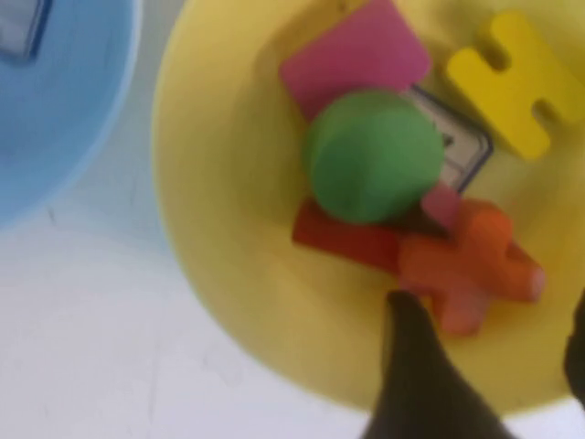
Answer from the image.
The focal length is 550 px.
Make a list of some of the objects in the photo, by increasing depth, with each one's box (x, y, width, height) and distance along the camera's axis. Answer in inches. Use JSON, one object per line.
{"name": "green ball", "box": [303, 91, 141, 133], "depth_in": 5.1}
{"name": "pink block", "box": [281, 0, 150, 120], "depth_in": 5.2}
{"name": "yellow puzzle piece", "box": [446, 11, 139, 148], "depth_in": 5.3}
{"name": "orange plastic cross", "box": [399, 200, 146, 134], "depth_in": 5.3}
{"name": "yellow bowl", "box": [154, 0, 431, 412], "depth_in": 5.7}
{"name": "white domino tile", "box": [404, 88, 89, 103], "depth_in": 5.9}
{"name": "blue bowl", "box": [0, 0, 142, 227], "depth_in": 6.0}

